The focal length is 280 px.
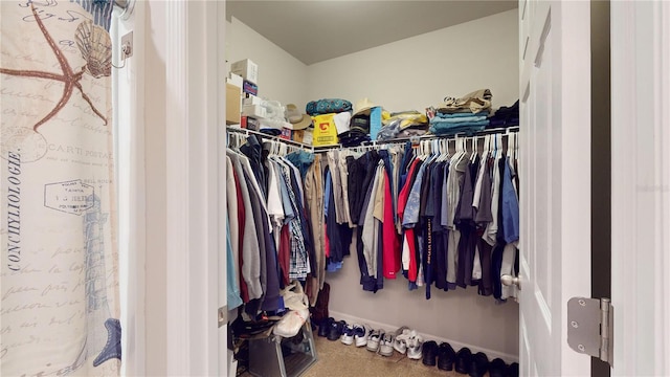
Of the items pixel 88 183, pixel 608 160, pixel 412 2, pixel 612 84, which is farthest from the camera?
pixel 412 2

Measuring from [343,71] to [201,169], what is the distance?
8.12ft

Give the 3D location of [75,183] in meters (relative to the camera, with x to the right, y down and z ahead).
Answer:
(-0.53, -0.01, 0.57)

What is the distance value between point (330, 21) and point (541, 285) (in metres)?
2.32

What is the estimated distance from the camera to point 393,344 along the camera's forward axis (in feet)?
7.03

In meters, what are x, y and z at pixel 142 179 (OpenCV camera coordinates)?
(-0.46, -0.02, 0.68)

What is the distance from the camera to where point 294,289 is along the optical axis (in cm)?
208

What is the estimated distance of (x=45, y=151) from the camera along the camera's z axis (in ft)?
1.74

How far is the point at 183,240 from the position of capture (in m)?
0.62

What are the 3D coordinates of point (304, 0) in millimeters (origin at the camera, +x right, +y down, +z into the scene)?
(-224, -1361, 2031)

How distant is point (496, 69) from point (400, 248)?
157 cm

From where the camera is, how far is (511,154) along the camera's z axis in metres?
1.77

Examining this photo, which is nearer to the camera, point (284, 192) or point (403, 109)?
point (284, 192)

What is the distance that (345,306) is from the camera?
2643mm

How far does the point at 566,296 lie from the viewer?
0.44 m

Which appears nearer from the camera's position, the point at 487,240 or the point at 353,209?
the point at 487,240

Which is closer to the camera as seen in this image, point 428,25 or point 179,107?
point 179,107

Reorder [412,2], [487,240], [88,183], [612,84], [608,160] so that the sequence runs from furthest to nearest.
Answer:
[412,2] → [487,240] → [88,183] → [608,160] → [612,84]

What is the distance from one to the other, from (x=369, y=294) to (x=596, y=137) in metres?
2.28

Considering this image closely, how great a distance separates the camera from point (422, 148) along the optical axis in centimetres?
213

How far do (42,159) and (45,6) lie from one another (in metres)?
0.30

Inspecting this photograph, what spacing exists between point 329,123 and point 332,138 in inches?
5.7

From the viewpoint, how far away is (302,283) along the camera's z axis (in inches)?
89.0
